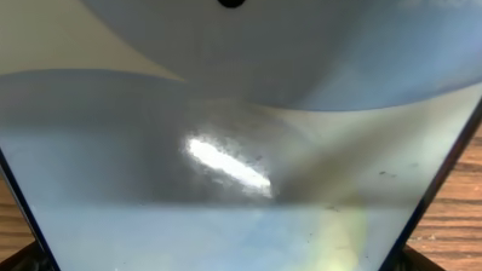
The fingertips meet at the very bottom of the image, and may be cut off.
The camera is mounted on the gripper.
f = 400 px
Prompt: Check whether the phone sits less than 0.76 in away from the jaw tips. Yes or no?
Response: no

